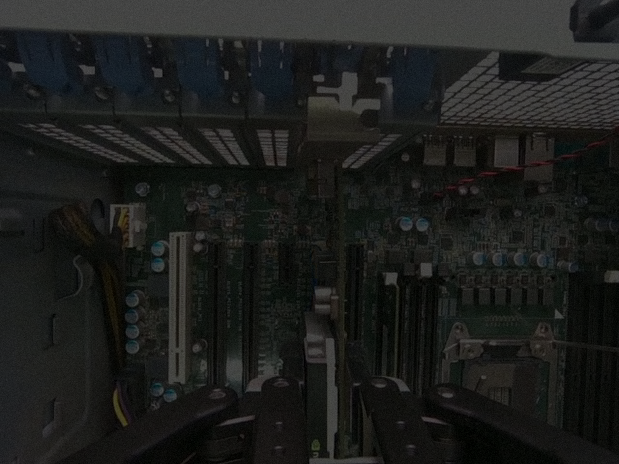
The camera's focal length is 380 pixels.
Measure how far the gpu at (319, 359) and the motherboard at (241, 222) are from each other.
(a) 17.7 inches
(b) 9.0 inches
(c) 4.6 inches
(c)
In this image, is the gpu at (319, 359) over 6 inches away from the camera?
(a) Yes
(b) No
(b)
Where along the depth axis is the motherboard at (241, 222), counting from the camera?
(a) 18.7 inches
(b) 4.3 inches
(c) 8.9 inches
(c)
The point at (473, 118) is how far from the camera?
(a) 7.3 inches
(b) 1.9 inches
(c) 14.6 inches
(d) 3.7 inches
(a)
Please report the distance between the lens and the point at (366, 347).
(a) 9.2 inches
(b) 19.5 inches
(a)
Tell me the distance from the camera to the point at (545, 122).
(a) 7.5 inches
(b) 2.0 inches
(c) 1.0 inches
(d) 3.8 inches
(a)
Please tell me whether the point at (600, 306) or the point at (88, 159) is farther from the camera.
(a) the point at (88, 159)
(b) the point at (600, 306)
(b)
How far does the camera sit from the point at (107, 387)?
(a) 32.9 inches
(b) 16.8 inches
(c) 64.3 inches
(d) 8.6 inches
(d)
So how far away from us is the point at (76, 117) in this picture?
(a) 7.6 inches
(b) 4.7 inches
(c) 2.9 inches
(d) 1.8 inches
(b)
